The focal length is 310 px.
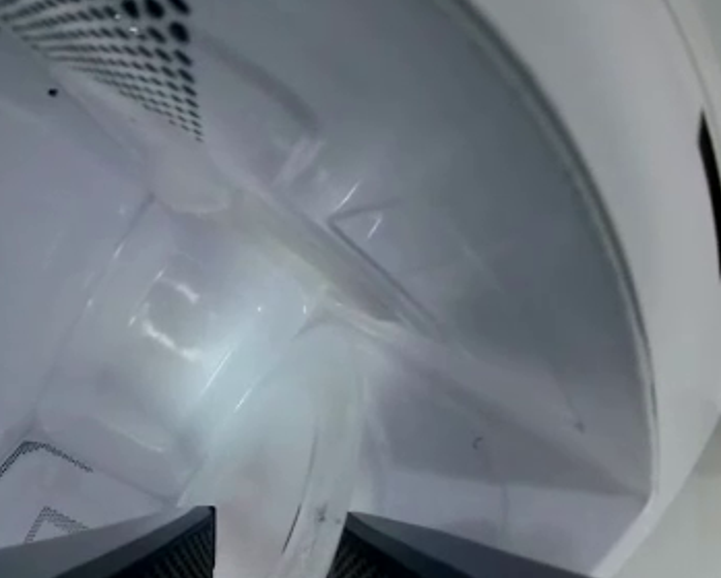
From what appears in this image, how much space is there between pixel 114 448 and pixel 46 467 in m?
0.07

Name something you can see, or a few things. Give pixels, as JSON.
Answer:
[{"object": "glass turntable plate", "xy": [265, 436]}]

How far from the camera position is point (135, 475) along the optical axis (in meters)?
0.22

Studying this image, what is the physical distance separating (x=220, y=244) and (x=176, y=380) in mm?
142

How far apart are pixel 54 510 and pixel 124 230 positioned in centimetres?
27.0

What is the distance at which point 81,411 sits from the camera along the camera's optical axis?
0.21 meters

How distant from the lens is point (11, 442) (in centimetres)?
14.4

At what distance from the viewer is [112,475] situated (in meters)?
0.21

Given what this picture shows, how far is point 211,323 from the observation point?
27.0cm

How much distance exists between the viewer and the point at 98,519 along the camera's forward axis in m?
0.17

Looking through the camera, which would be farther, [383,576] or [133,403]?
[133,403]

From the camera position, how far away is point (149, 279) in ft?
0.79

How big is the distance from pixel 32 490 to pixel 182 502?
0.496 feet

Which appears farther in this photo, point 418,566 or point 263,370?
point 263,370

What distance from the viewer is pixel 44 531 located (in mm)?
120

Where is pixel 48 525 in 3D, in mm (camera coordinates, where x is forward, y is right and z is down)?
(127, -261, 195)

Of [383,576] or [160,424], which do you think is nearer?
[383,576]

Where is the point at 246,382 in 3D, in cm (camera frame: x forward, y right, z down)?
(27.6, -10.7, 8.9)
